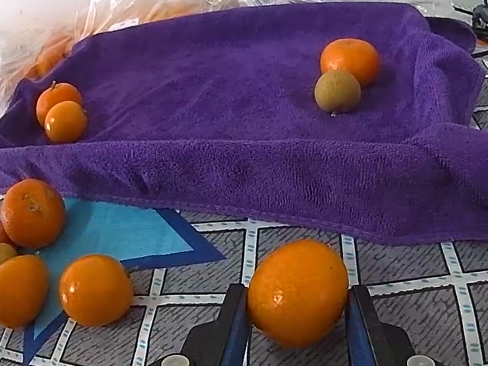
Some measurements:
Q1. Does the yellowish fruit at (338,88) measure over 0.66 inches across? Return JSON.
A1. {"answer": true}

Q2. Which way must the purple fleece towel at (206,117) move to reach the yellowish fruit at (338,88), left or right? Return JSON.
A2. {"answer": "right"}

